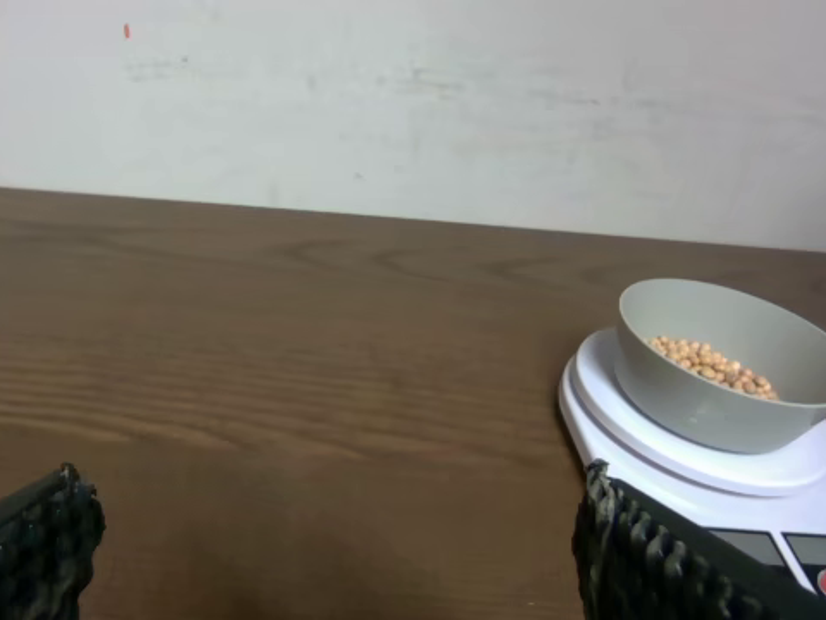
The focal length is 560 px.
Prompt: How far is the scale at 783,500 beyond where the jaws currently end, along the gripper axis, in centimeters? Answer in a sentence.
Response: Ignoring sideways offset, the scale at 783,500 is ahead of the fingertips along the tool axis by 14.4 centimeters.

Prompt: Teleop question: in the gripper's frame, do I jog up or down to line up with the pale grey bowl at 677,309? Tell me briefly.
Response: Go down.

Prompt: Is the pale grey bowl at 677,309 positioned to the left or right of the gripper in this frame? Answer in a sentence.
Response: From the hand's current position, the pale grey bowl at 677,309 is to the right.

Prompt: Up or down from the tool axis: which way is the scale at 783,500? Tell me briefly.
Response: It's down.

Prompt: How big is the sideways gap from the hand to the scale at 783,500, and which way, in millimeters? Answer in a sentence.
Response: The side offset from the fingertips to the scale at 783,500 works out to 228 millimeters to the right.

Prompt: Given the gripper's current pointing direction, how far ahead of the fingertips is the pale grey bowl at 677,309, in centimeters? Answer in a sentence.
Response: The remaining forward travel before the fingers are even with the pale grey bowl at 677,309 is 25.1 centimeters.

